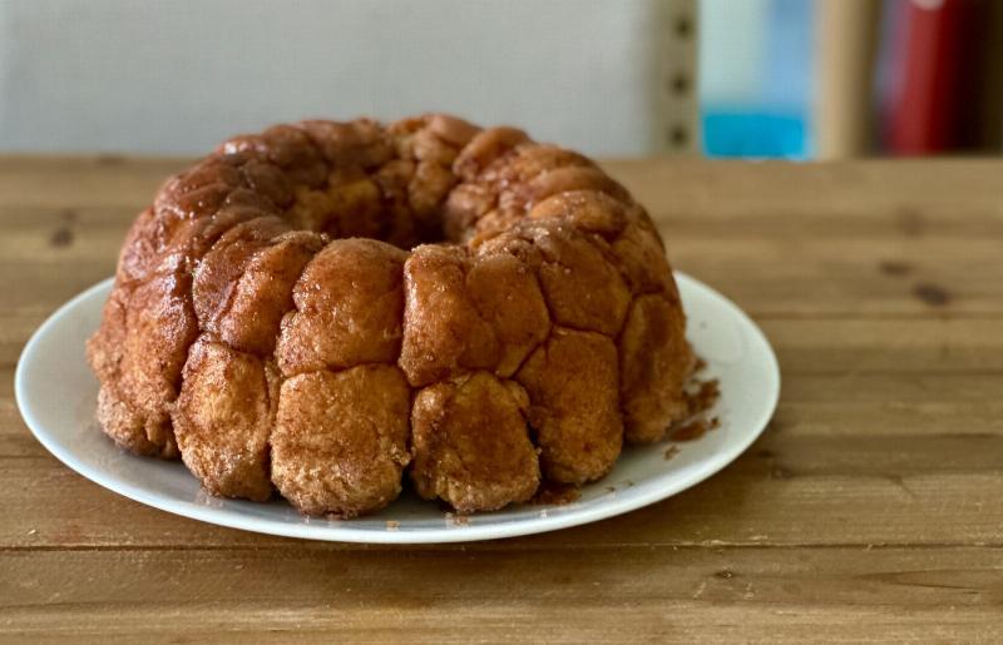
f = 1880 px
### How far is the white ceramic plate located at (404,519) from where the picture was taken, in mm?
737 mm.

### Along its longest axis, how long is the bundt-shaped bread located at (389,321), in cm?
23.1 cm.

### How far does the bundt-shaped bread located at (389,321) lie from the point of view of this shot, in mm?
729 mm.

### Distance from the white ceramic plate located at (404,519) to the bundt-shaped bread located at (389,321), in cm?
7.8 cm.

